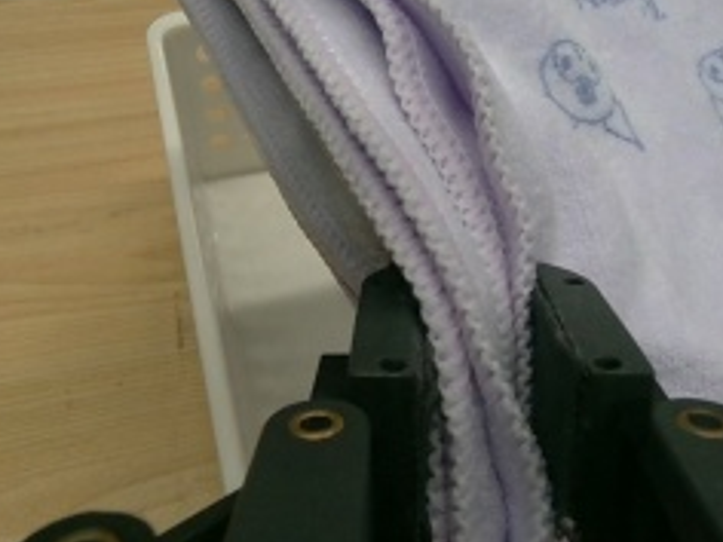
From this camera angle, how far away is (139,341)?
0.902 feet

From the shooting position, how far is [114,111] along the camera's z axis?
0.365 meters

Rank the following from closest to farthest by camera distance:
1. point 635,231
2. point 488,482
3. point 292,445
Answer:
point 292,445 < point 488,482 < point 635,231

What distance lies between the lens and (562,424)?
79 millimetres

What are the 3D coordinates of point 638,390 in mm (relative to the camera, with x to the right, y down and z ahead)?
(31, 13, 72)

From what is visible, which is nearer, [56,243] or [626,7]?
[626,7]

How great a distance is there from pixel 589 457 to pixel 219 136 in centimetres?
27.2

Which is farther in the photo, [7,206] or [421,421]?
[7,206]

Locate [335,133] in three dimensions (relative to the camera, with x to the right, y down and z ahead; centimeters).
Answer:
(-0.3, -1.9, 9.1)

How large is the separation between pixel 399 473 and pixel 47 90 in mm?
365

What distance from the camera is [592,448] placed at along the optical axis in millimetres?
75

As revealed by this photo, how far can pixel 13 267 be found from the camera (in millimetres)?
296

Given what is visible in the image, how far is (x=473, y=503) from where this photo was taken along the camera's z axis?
8.4 centimetres

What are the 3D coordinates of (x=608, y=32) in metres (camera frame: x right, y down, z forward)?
(0.053, -0.051, 0.140)

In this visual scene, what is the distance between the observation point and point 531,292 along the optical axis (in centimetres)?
9.2

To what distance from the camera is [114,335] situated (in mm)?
277

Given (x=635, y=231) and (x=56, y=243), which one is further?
(x=56, y=243)

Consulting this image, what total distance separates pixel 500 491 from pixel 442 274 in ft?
0.098

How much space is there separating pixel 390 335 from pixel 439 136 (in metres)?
0.030

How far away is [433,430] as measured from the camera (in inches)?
3.47

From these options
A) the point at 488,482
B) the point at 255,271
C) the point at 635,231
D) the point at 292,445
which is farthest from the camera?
the point at 255,271

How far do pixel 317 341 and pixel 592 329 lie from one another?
0.203 m

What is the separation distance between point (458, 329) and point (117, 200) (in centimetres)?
27.1
